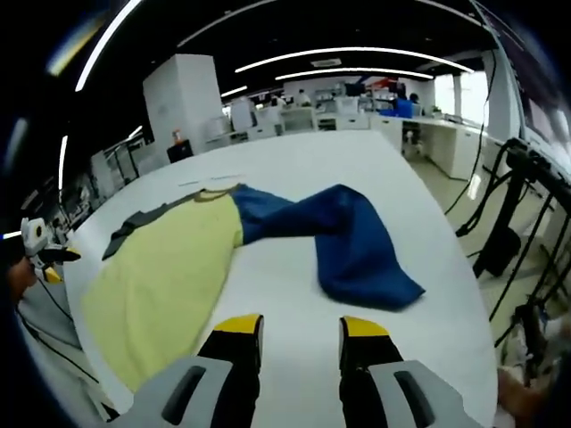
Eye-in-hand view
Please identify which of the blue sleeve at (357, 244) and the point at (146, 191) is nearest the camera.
blue sleeve at (357, 244)
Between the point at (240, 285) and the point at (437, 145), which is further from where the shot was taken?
point at (437, 145)
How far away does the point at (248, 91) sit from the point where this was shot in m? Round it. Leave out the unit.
4.65
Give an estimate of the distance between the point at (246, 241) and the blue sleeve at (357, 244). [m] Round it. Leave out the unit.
0.15
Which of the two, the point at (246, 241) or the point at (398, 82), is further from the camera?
point at (398, 82)
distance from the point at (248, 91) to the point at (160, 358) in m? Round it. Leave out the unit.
6.43
